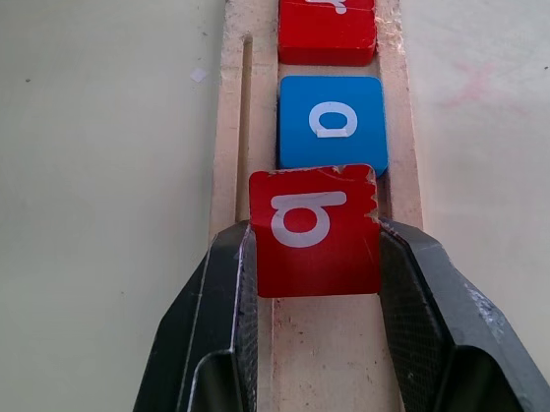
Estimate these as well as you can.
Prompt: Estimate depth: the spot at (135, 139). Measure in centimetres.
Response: 13.0 cm

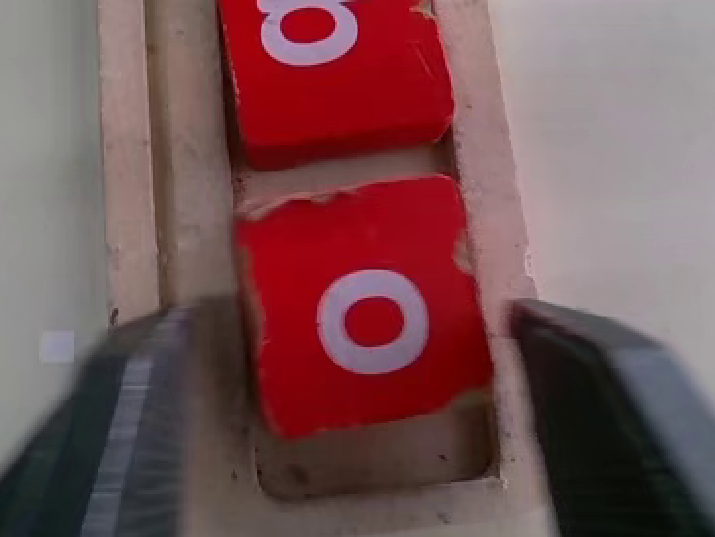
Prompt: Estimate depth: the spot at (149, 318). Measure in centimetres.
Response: 10.5 cm

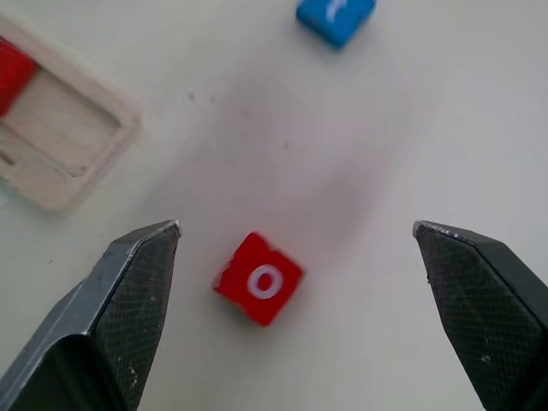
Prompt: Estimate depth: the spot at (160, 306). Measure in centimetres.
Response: 8.4 cm

